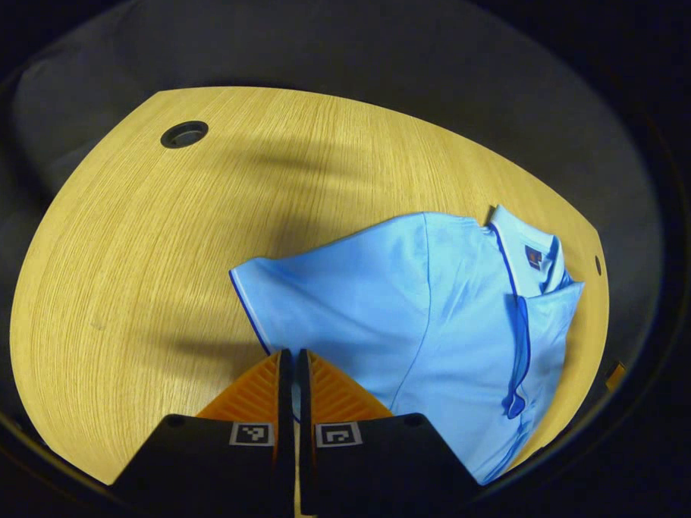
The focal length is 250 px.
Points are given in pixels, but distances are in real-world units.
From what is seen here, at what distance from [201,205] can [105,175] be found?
0.152 m

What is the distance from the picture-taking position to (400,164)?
0.811ft

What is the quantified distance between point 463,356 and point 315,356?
126 millimetres

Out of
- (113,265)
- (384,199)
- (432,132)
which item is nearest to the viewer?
(113,265)

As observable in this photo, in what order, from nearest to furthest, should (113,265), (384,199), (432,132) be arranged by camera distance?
(113,265) < (384,199) < (432,132)

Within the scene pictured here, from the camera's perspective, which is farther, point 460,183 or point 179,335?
point 460,183

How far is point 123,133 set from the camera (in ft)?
0.576

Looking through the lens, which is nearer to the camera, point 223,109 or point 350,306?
point 350,306

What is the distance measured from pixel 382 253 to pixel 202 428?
166 millimetres

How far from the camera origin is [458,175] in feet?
0.885

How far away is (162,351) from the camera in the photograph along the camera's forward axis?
0.410 ft

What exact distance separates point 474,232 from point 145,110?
0.469 meters

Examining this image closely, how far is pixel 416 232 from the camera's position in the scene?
19.8 cm

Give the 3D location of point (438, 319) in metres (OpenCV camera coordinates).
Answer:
(0.075, 0.053, 0.176)

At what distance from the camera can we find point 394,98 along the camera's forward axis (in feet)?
0.856

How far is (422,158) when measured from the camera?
0.864 feet

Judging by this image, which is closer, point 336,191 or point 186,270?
point 186,270

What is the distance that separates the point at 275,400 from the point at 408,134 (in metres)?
0.340

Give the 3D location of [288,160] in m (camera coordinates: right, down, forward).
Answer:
(-0.051, -0.109, 0.212)

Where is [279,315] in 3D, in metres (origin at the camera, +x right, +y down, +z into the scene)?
(-0.042, 0.042, 0.149)

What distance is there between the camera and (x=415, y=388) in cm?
15.4

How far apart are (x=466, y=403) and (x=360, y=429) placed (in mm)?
160

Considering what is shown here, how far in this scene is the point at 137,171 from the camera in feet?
0.546
